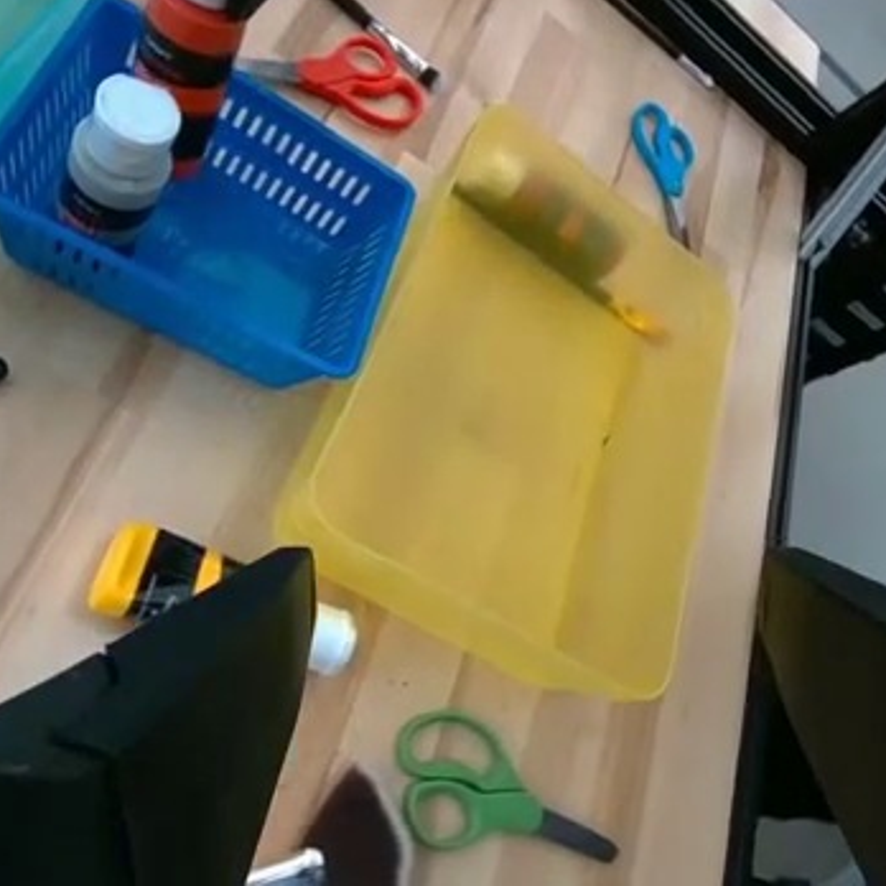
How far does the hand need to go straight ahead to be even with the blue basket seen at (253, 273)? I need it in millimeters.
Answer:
Roughly 295mm.
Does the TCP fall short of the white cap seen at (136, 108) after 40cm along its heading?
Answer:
nope
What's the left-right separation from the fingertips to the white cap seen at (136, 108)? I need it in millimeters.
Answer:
From here, 120mm to the left.
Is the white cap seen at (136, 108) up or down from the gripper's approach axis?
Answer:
Move the gripper up.
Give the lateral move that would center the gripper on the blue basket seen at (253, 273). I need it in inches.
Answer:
4in to the left, approximately.
